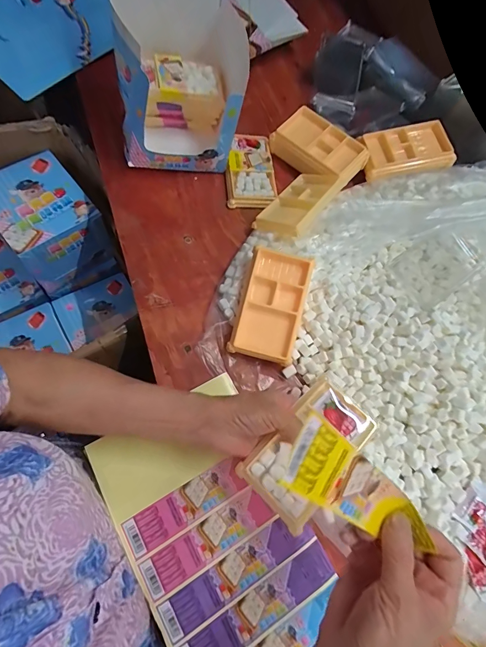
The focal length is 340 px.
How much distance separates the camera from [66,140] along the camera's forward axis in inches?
23.10

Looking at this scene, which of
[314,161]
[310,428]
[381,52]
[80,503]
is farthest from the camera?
[381,52]

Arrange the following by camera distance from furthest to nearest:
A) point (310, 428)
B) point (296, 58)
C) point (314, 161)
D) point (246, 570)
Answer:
point (296, 58) > point (314, 161) > point (246, 570) > point (310, 428)

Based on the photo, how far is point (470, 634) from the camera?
0.337m

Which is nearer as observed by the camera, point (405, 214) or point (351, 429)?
point (351, 429)

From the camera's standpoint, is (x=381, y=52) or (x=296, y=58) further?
(x=296, y=58)

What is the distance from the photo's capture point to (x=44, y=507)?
0.803ft

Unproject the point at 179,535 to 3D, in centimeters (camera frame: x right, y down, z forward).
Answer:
(-6.5, 21.4, 34.7)

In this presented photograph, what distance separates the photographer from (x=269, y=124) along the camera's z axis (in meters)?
0.631

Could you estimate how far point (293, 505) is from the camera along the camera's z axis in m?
0.319

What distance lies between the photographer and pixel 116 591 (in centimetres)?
29.4

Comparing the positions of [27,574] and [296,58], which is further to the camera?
[296,58]

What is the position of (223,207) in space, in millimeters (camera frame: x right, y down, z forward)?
(-30, -177, 525)

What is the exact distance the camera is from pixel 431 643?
209mm

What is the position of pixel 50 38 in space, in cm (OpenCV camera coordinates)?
(-34.0, -50.3, 60.8)

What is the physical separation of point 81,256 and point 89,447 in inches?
15.06

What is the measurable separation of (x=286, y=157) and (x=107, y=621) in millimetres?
607

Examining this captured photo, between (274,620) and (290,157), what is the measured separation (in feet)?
1.972

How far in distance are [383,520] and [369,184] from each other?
1.615ft

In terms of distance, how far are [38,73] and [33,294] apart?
1.397 feet

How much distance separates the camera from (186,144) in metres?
0.569

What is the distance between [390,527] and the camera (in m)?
0.237

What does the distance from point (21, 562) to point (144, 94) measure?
0.472 m
